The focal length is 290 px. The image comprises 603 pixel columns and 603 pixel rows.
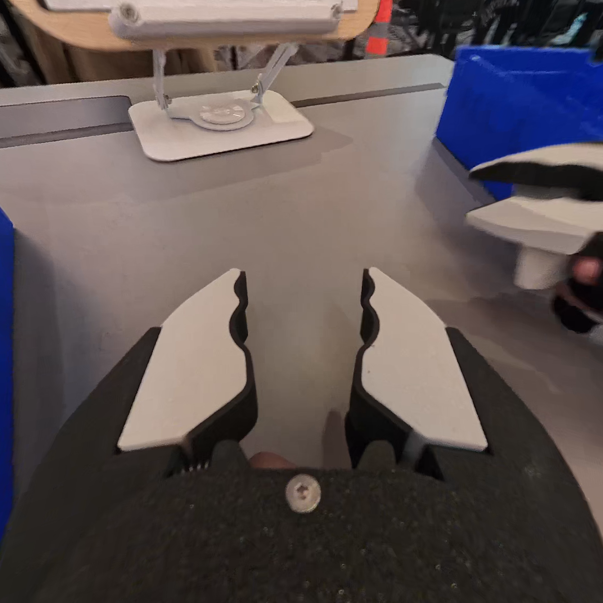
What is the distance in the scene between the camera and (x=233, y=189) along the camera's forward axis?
31.9 centimetres

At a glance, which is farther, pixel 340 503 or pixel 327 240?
pixel 327 240

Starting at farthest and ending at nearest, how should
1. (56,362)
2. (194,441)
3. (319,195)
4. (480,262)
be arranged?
(319,195) > (480,262) > (56,362) > (194,441)

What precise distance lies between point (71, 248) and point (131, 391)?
0.254 metres

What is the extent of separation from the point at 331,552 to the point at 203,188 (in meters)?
0.336

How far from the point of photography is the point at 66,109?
1.311 feet

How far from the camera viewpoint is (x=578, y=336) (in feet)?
0.773

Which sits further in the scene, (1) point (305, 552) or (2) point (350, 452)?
(2) point (350, 452)

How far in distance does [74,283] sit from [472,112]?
1.508ft

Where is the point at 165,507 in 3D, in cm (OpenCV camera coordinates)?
(-2.2, 3.3, 4.9)

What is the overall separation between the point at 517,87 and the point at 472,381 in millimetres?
359

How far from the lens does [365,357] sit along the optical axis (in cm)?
8.1

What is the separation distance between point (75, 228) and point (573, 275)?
1.266 feet

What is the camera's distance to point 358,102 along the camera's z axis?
47.8 centimetres

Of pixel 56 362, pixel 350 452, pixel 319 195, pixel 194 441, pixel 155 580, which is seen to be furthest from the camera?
pixel 319 195

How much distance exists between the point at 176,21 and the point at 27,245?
226mm

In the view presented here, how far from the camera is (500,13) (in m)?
2.590

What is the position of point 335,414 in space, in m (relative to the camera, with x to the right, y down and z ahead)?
(0.023, 0.073, 0.191)

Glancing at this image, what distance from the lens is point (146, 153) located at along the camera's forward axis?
1.120ft

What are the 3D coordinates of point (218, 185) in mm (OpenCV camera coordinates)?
(-92, -132, 322)

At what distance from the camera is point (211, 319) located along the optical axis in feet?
0.311

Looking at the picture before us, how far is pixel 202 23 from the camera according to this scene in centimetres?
23.8

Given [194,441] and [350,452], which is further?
[350,452]
